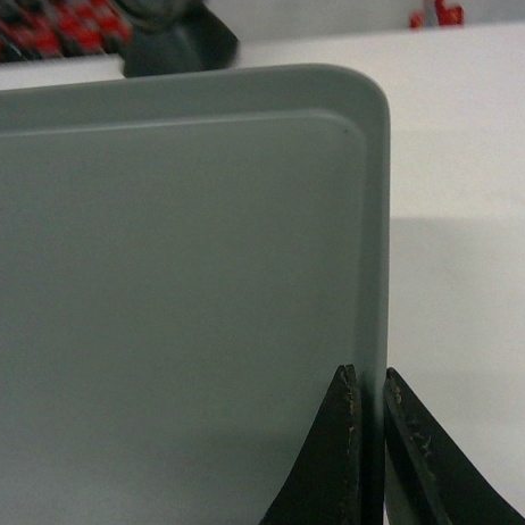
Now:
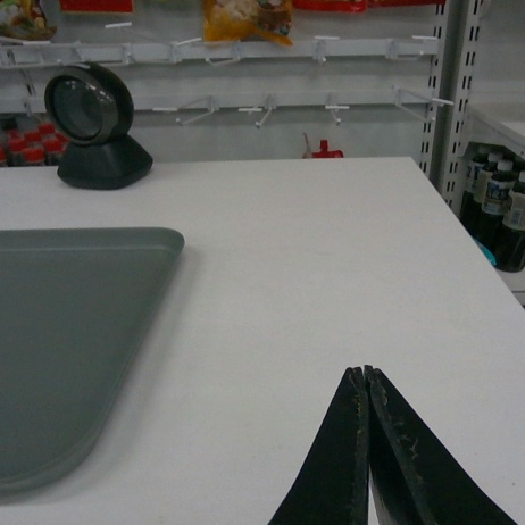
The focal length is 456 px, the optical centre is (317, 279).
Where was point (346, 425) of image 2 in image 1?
on the gripper
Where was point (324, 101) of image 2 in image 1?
out of view
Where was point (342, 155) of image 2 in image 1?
[463, 15]
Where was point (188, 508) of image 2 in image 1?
out of view
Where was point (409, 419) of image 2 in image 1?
on the gripper
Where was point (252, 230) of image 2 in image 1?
[403, 158]
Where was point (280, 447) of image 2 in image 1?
out of view
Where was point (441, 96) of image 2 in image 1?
out of view
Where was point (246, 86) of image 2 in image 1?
out of view
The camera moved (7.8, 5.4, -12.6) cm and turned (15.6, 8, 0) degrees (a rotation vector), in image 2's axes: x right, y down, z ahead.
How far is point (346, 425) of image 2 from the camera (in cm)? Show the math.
Same point in image 1: it moves with the camera, so can't triangulate
Depth ≈ 7.9 cm
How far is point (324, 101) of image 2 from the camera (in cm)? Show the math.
Same point in image 1: out of view, so can't triangulate
Depth ≈ 103.7 cm
